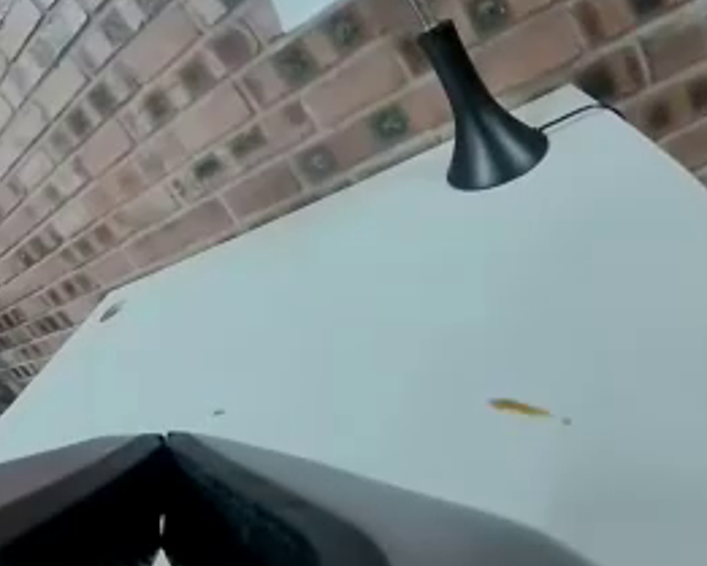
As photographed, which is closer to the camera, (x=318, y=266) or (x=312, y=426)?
(x=312, y=426)

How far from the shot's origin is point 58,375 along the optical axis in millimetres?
492

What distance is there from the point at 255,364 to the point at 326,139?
30.5cm

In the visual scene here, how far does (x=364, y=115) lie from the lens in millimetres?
482

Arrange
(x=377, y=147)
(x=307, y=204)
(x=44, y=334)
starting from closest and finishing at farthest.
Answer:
(x=377, y=147) → (x=307, y=204) → (x=44, y=334)

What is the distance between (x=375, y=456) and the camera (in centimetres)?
22.1

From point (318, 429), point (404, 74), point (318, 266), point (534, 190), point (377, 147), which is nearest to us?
point (318, 429)

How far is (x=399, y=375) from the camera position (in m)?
0.260

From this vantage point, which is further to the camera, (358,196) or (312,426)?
(358,196)

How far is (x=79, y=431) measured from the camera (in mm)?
347

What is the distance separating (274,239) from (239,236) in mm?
98

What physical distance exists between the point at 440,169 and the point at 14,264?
0.903 metres

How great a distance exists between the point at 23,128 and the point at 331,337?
25.14 inches

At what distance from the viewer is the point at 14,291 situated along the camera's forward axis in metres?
0.776

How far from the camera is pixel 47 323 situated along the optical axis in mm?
829

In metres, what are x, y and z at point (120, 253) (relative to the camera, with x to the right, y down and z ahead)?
(-0.413, -0.049, 0.654)

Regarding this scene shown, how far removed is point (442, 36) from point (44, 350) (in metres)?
1.165

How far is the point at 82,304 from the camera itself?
0.757 m

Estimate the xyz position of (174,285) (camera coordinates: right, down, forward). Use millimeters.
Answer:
(-257, 8, 564)

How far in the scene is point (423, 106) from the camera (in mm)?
473

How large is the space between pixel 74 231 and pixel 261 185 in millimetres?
401

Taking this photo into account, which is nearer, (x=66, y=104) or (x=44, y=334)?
(x=66, y=104)

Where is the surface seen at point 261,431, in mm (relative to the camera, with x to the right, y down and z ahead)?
(-55, 100, 265)
